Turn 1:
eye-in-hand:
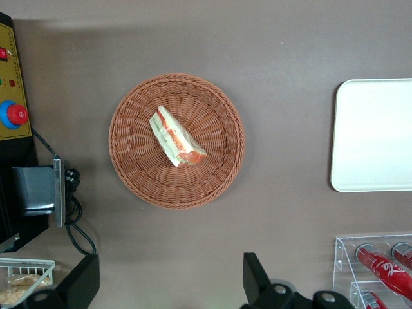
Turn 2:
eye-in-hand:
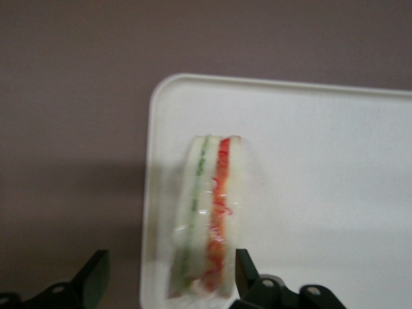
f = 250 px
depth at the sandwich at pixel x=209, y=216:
18.3 centimetres
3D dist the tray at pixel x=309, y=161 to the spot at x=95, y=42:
25.2 centimetres
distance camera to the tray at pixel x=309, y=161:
25.9 centimetres
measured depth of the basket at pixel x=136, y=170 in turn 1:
57.9 centimetres
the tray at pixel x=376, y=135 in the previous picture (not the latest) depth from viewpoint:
58.8 centimetres
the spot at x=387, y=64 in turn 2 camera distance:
25.3 centimetres
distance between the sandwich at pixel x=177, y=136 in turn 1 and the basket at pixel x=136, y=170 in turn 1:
15.8 centimetres
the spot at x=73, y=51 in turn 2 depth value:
25.5 centimetres
